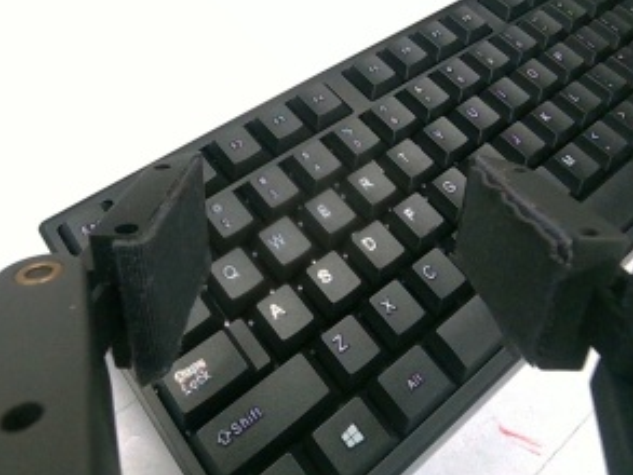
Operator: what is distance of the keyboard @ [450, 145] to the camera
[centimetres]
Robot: It's about 17.4 centimeters away.
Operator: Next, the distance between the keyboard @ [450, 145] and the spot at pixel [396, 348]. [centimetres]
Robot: It comes to 7.9 centimeters.
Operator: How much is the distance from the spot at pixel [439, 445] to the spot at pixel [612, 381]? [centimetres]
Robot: 8.6 centimeters
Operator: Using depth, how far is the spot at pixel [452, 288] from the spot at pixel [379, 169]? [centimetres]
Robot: I get 4.9 centimeters.
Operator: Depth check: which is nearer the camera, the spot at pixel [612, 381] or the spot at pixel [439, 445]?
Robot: The spot at pixel [612, 381] is nearer the lens.
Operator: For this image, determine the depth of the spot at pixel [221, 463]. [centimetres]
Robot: The depth is 12.1 centimeters.
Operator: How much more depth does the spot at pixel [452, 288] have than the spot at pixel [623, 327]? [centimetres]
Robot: By about 7.8 centimeters.
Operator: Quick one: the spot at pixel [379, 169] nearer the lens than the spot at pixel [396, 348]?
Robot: no
